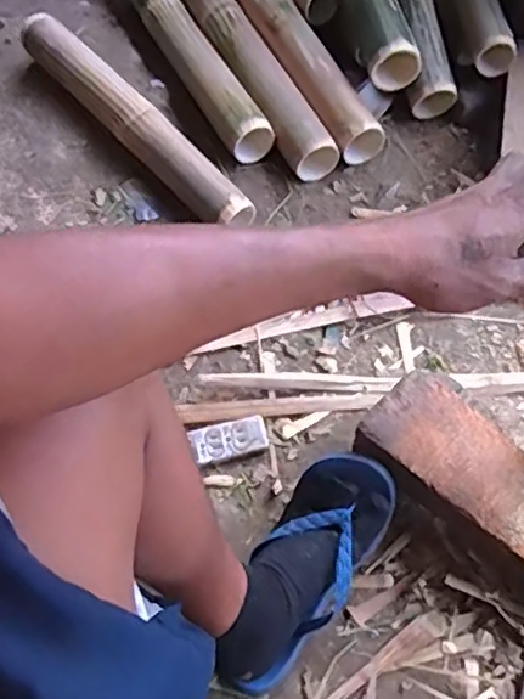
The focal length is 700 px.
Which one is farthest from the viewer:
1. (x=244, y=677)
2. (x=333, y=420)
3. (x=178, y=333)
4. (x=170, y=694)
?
(x=333, y=420)

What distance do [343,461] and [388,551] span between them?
11.9 cm

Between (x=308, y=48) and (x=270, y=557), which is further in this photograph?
(x=308, y=48)

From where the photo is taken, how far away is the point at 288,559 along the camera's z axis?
2.254ft

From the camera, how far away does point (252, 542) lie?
774 millimetres

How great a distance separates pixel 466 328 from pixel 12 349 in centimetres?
73.0

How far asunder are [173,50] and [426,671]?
0.990m

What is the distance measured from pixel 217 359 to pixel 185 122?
442 mm

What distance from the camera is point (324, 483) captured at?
73.5cm

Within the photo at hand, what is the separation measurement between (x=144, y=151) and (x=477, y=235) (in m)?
0.746

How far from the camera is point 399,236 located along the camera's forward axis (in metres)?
0.373

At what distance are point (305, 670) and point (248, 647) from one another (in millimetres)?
69

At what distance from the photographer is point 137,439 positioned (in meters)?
0.422

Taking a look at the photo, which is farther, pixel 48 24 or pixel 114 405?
pixel 48 24

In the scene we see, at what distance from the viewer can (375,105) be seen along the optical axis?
1167 millimetres

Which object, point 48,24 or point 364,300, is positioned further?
point 48,24

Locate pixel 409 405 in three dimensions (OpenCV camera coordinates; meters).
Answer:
(0.151, 0.058, 0.717)

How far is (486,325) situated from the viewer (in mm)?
924

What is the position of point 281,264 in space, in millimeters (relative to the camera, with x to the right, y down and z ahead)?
(10, -41, 344)

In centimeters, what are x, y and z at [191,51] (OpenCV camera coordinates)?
(-11.2, -47.8, 114.8)

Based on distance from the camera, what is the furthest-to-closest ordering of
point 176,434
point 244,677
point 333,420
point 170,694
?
point 333,420 > point 244,677 > point 176,434 > point 170,694

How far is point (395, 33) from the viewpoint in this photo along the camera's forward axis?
3.414ft

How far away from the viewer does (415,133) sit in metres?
1.143
